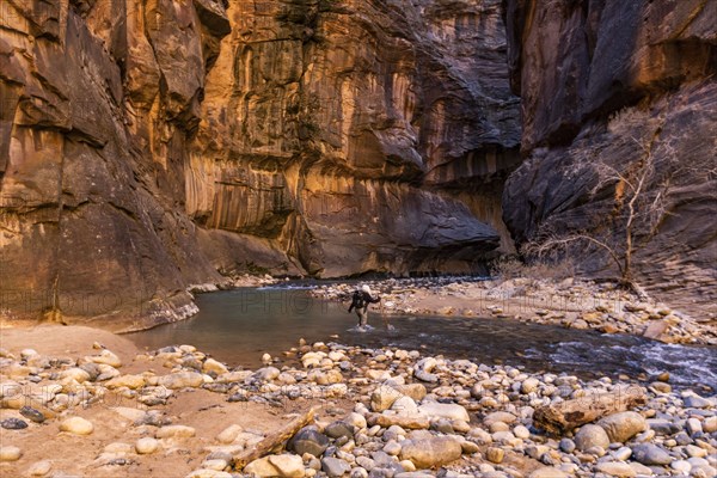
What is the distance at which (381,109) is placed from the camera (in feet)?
129

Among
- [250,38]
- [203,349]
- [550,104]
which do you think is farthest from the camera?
[250,38]

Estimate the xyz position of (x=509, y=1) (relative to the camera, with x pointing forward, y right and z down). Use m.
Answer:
(32.72, 11.10, -17.42)

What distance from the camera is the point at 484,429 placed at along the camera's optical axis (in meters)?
4.91

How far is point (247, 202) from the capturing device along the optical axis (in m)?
32.3

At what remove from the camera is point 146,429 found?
438 cm

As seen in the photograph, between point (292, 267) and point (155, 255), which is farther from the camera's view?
point (292, 267)

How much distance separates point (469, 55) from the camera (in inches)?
2109

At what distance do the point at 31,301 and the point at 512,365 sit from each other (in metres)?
9.33

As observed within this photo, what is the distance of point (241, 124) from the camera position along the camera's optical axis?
33.0 m

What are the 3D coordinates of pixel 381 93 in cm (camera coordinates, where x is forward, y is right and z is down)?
(3969, 208, -1294)

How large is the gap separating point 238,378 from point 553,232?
16.7 m

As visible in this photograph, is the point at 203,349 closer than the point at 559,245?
Yes

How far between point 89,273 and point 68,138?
3219mm

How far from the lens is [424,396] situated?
5.88m

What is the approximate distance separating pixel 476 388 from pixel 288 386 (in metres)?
2.60

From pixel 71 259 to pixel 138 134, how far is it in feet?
45.8

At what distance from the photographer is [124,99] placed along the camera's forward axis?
20672 millimetres

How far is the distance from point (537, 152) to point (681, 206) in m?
13.7

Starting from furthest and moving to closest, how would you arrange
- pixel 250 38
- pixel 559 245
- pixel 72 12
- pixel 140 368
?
pixel 250 38 > pixel 559 245 > pixel 72 12 > pixel 140 368

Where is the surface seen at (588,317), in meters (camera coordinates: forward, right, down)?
(12.33, 6.37, 2.17)

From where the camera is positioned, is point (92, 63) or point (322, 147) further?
point (322, 147)

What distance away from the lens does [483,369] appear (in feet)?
24.2
